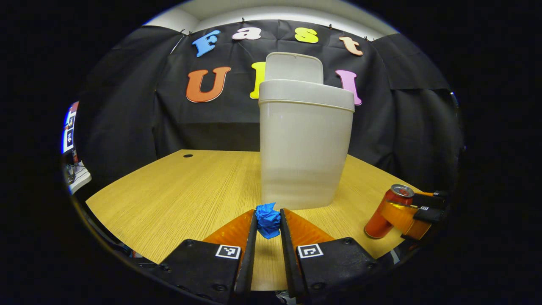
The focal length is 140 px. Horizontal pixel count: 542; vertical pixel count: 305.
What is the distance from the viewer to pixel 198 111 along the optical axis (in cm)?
70.5

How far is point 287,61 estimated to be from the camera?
316 mm

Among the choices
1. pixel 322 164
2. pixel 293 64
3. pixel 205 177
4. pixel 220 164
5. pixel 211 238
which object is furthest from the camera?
pixel 220 164

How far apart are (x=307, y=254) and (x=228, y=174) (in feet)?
1.401

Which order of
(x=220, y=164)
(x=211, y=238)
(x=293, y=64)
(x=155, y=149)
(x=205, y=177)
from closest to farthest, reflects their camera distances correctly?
(x=211, y=238) → (x=293, y=64) → (x=205, y=177) → (x=220, y=164) → (x=155, y=149)

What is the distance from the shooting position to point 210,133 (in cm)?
74.7

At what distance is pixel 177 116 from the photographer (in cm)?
69.8

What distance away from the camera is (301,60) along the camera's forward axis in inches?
12.31

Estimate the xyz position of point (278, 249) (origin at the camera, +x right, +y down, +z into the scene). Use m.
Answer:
(0.014, 0.175, 0.170)

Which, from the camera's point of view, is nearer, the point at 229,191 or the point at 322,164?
the point at 322,164

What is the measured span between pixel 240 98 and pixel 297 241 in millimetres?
785

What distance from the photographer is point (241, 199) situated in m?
0.309

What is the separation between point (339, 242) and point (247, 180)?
1.210ft

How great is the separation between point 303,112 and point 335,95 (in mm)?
73

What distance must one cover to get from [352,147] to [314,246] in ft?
2.886

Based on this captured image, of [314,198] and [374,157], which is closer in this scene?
[314,198]

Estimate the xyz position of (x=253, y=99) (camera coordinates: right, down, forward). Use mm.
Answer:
(-96, -354, 705)

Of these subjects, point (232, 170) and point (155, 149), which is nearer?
point (232, 170)

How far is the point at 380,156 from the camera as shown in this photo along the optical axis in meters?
0.694

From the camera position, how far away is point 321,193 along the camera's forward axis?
0.269 meters

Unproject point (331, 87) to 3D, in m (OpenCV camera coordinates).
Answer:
(0.109, -0.135, 0.193)

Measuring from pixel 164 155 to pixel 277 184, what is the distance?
0.938 m

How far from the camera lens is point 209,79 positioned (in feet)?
2.165
